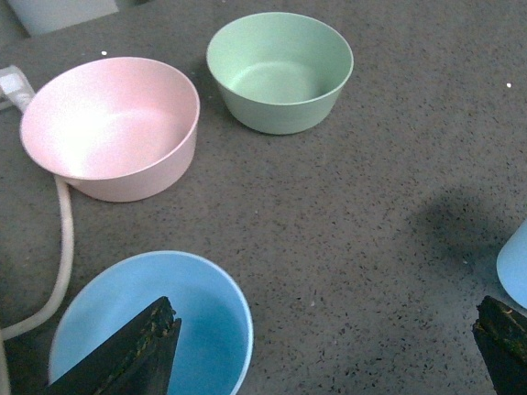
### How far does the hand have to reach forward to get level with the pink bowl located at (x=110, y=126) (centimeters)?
22.8 centimeters

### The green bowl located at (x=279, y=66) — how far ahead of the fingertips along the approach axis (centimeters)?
30.6 centimeters

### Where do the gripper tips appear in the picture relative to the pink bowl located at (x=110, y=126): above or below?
Below

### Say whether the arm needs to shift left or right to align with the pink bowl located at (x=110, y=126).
Left

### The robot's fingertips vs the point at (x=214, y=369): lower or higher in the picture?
Higher

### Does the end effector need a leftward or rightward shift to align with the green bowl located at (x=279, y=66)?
Left

